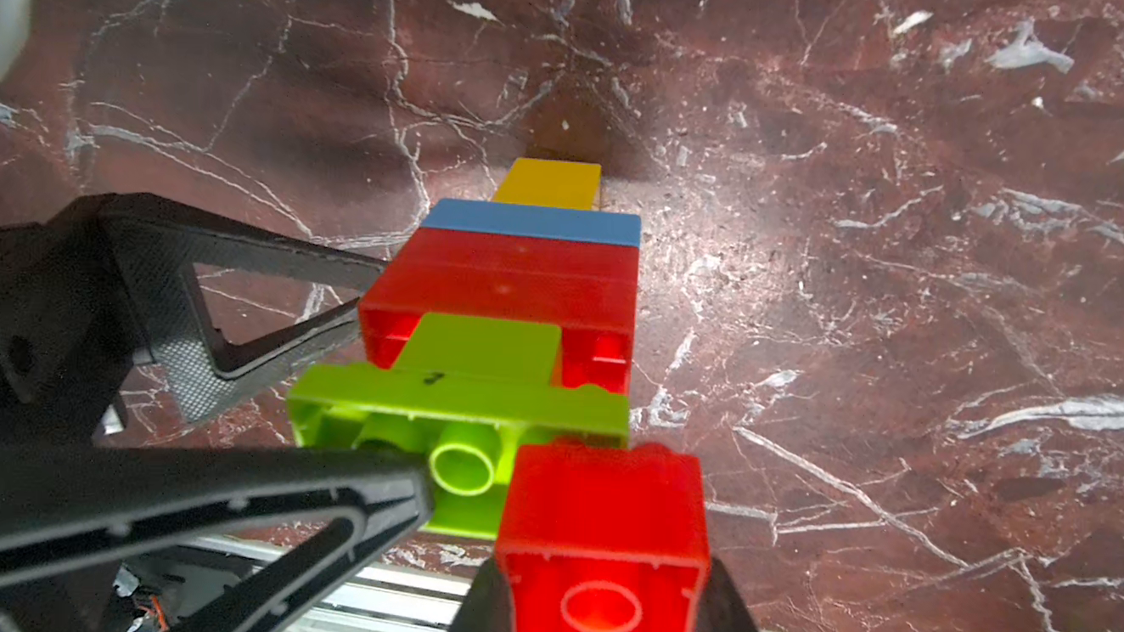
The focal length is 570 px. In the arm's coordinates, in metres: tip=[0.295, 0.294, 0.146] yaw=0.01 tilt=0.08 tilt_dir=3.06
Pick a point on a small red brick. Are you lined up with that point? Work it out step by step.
Small red brick: pixel (603, 517)
Spot straight below the gripper: (602, 583)
Gap right in the image ≈ 0.000 m
Gap up in the image ≈ 0.014 m
Image right, in the arm's axes = (cos(yaw), sin(yaw)) = (cos(0.01), sin(0.01)) = (1.000, 0.010)
Image up, in the arm's axes = (-sin(yaw), cos(yaw)) = (-0.010, 1.000)
Move = gap right · image right + gap up · image up = 0.000 · (1.000, 0.010) + 0.014 · (-0.010, 1.000) = (0.000, 0.014) m
Target = tip + move = (0.295, 0.294) + (0.000, 0.014) = (0.295, 0.308) m
Length of the move = √(0.000² + 0.014²) = 0.014 m
Lined up (within 0.02 m)? 0.014 < 0.02, so yes
